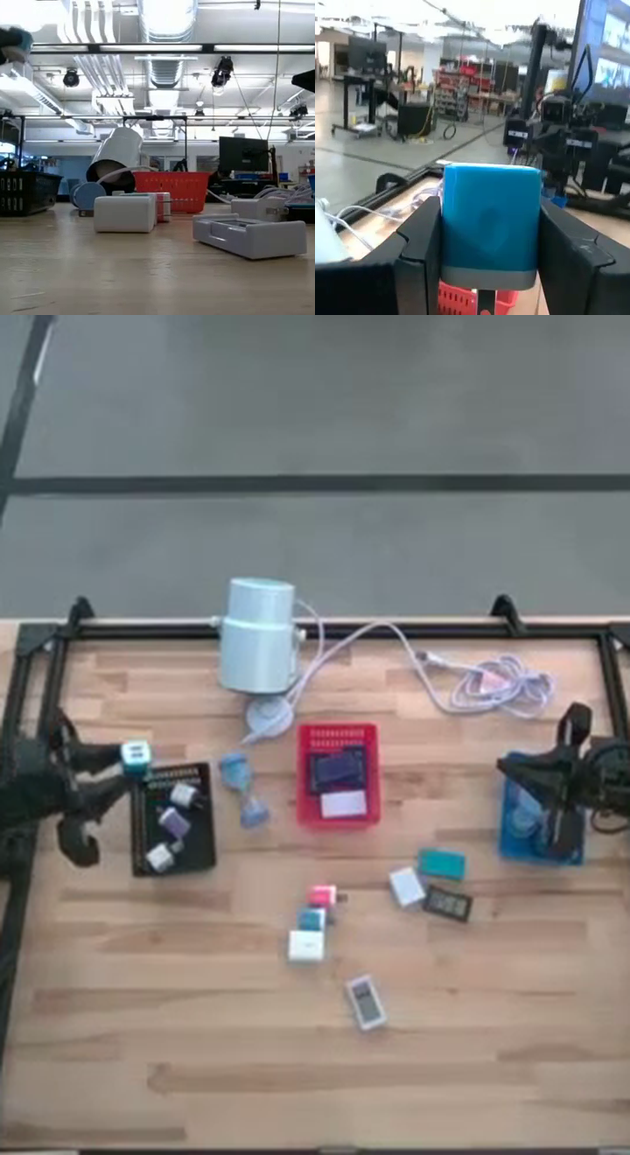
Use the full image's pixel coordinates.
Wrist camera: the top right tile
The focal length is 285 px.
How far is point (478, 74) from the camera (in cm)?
523.8
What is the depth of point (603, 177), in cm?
101.4
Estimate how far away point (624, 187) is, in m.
0.96
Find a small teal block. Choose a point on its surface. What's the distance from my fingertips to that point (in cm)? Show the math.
Where the fingertips would meet: pixel (495, 209), depth: about 11.0 cm
Small teal block: pixel (490, 225), depth: about 8.5 cm
Ahead = object depth - fingertip depth = 8.5 - 11.0 = -2.5 cm
Right of the fingertips: about -0.4 cm
Down from the fingertips: about 0.1 cm
Distance = sqrt(ahead^2 + right^2 + down^2) = sqrt((-2.5)^2 + (-0.4)^2 + 0.1^2) = 2.5 cm
